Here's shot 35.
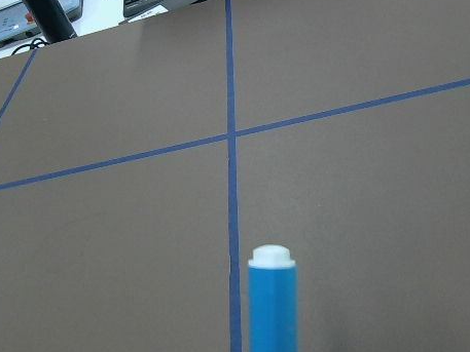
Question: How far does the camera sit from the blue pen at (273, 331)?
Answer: 20.4cm.

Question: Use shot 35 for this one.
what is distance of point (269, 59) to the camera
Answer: 71.9cm.

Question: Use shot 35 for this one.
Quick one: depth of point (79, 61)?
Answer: 87.3cm.

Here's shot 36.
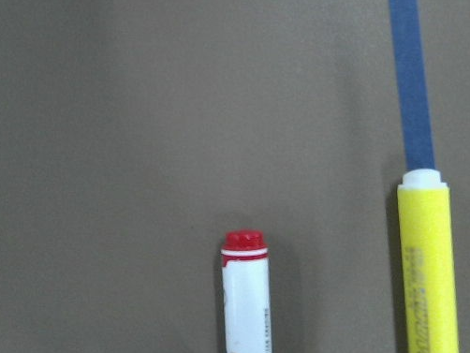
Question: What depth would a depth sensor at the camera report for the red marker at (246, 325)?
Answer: 14.0cm.

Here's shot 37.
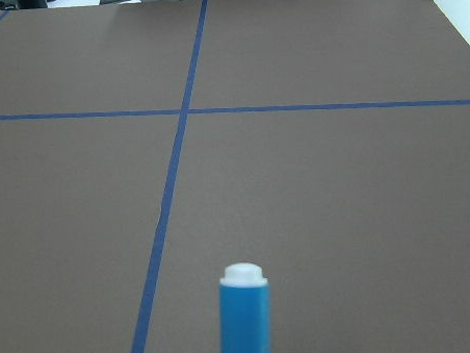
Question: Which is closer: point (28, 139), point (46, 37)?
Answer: Point (28, 139).

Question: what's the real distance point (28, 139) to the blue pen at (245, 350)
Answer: 47.2cm.

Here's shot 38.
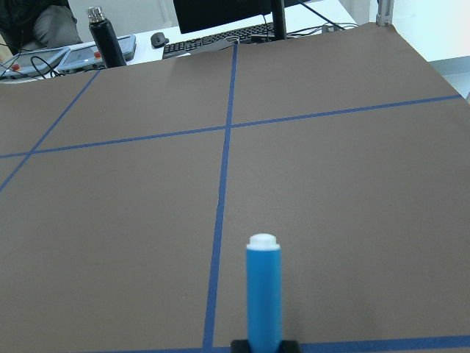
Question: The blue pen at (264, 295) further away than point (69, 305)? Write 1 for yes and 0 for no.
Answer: 0

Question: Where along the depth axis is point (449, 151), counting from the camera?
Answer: 47.6cm.

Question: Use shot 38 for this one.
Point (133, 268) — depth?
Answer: 39.7cm.

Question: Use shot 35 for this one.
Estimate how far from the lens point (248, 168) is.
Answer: 55.5cm.

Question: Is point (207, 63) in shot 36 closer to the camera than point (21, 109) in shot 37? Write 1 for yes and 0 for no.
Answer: 1

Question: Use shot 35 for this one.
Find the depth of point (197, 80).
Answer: 72.5cm.

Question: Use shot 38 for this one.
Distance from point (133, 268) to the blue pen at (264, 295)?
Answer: 26.5cm.

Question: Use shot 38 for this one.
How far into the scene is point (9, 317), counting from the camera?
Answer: 36.7cm.

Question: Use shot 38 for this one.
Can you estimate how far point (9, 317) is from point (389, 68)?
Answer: 75.1cm.

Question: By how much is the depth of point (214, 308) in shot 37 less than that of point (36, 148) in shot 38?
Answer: 25.3cm.

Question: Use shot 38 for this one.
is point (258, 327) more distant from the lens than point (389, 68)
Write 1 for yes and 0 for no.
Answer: 0

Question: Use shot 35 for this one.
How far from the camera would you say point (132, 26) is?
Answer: 92.6cm.

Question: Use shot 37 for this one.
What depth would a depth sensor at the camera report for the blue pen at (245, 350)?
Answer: 16.8cm.

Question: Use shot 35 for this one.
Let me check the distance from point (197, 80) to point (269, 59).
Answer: 11.5cm.

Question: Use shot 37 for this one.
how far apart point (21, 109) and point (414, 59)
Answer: 54.3cm.

